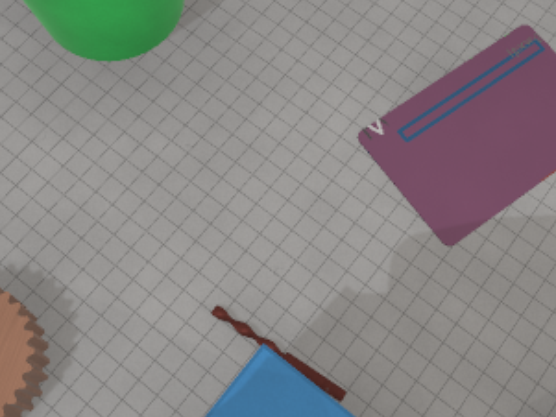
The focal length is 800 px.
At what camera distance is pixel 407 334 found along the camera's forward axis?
27.2cm

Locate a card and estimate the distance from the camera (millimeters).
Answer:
(486, 133), 297 millimeters

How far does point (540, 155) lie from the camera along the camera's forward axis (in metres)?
0.294

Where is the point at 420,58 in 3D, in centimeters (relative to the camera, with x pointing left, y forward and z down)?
(-5.5, 30.8, -5.9)

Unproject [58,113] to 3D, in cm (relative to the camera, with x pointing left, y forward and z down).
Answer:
(8.2, 29.7, -3.6)

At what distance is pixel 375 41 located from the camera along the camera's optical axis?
0.310 meters

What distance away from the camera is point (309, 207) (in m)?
0.287

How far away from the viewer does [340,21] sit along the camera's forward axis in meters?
0.313

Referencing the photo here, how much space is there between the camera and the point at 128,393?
0.865ft

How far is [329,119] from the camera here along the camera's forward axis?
299 millimetres

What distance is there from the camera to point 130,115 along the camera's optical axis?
29.8 cm
